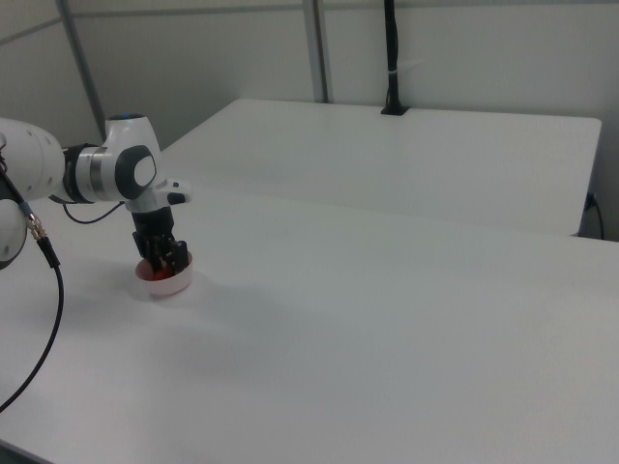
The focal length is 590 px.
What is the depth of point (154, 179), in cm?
110.4
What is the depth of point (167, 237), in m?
1.165
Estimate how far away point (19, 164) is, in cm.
72.9
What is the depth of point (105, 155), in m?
0.997
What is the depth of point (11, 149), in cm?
71.6
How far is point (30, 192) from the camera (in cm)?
77.2
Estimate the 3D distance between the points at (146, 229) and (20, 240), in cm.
48.9
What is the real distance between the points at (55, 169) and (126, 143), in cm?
24.1
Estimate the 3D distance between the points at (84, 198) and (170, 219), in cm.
18.8
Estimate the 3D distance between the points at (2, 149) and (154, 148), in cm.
39.9
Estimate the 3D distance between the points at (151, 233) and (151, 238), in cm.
4.5
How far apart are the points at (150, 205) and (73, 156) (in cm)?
16.8
